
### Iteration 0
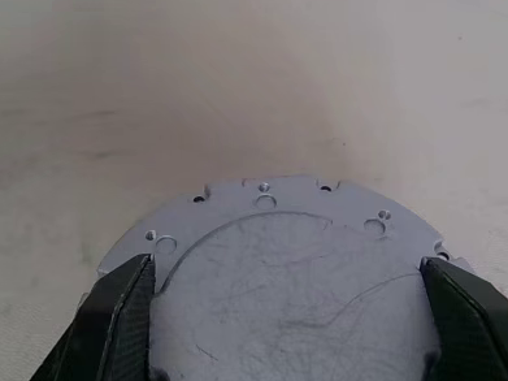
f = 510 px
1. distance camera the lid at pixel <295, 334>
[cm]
9.3 centimetres
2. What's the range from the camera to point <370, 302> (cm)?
9.8 centimetres
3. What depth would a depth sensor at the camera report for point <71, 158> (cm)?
17.1 centimetres
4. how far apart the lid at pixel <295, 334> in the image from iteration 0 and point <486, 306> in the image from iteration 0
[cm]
3.2 centimetres
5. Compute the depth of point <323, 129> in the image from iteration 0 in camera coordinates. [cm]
19.0 centimetres

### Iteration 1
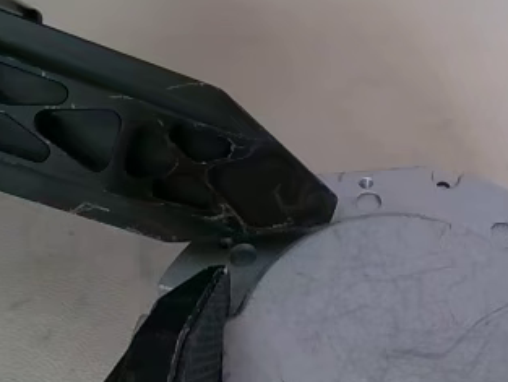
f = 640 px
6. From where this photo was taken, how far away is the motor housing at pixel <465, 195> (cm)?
11.5 centimetres
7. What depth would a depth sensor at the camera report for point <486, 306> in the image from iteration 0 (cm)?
8.3 centimetres
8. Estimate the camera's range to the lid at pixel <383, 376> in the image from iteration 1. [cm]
9.0 centimetres
